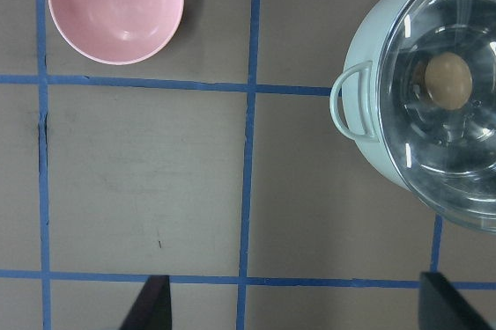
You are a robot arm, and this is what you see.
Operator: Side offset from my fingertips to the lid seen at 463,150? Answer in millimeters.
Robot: right: 207 millimeters
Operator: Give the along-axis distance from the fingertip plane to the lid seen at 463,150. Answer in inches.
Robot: about 11.0 inches
